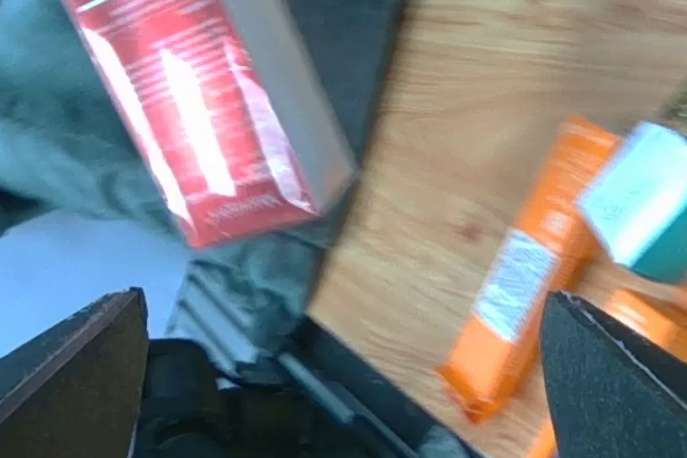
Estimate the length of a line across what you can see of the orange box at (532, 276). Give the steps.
Actual size ≈ 16.8 cm
Endpoints: (463, 412), (608, 131)
Size in pixels = √((608 − 463)² + (412 − 131)²) = 316 px
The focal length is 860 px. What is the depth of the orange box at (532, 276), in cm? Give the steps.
Depth = focal length × actual size ÷ size in pixels = 860 × 16.8 ÷ 316 = 45.7 cm
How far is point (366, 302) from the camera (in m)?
0.631
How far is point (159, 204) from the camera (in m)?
0.679
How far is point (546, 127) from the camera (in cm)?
51.6
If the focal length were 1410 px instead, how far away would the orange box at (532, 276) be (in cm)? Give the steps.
Depth = focal length × actual size ÷ size in pixels = 1410 × 16.8 ÷ 316 = 75.0 cm
